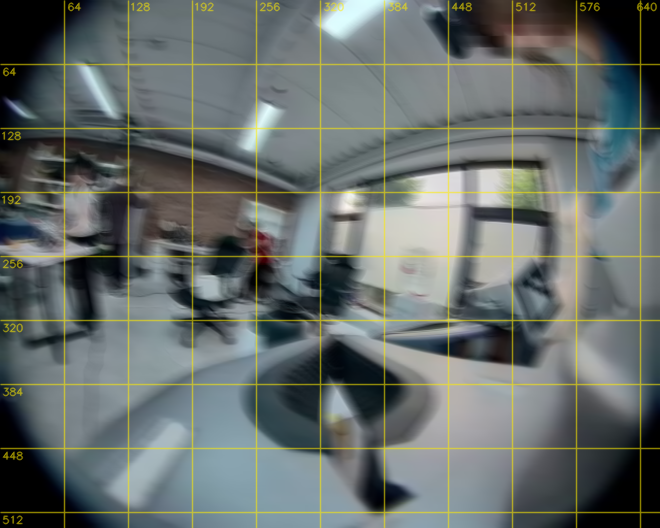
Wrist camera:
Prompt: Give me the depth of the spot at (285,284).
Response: 12.6 feet.

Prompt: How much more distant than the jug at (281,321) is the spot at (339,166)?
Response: 7.3 feet.

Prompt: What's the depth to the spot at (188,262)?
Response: 4.2 feet.

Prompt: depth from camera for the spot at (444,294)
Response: 5.3 feet.

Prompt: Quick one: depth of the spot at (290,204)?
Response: 12.4 feet.

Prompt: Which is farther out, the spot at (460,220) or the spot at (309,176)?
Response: The spot at (309,176).

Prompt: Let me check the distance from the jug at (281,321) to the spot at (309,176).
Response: 12.5 feet.

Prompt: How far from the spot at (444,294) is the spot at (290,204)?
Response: 12.2 feet.

